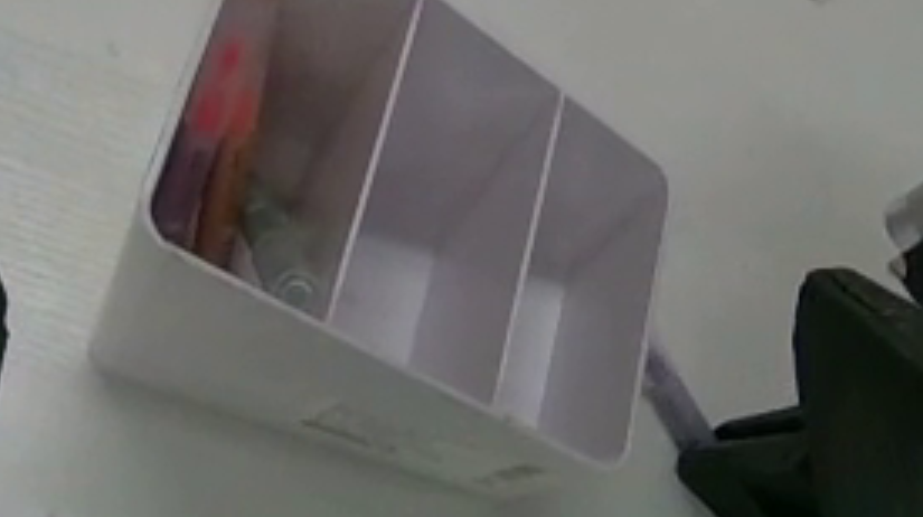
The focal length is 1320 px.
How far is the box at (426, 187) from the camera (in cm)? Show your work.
True size: about 12.4 cm
Endpoints: (342, 445), (479, 27)
Size in pixels = sqrt((479 - 342)^2 + (445 - 27)^2) = 440 px
Distance = focal length * true size / size in pixels = 1320 * 12.4 / 440 = 37.2 cm
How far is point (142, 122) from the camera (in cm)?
41.0
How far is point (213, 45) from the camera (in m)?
0.330
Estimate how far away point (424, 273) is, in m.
0.420
